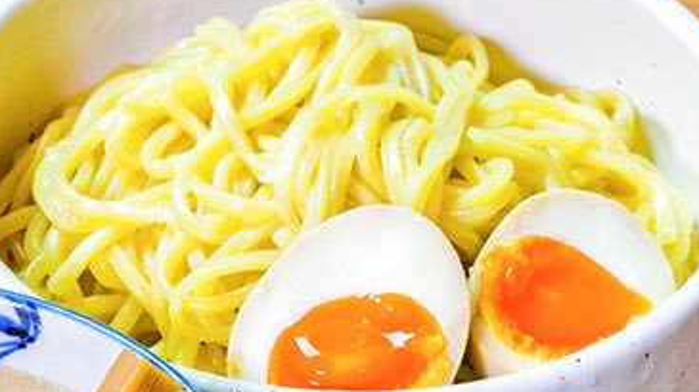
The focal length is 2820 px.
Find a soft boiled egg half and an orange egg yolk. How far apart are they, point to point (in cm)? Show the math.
Soft boiled egg half: pixel (357, 306), depth ≈ 57.8 cm
Orange egg yolk: pixel (362, 347), depth ≈ 57.2 cm
Offset across the image ≈ 0.8 cm
Depth offset = 57.8 - 57.2 = 0.6 cm
Straight-line distance = sqrt(offset across the image^2 + depth offset^2) = sqrt(0.8^2 + 0.6^2) = 1.0 cm
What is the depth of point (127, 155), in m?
0.635
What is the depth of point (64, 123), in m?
0.653
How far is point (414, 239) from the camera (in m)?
0.585
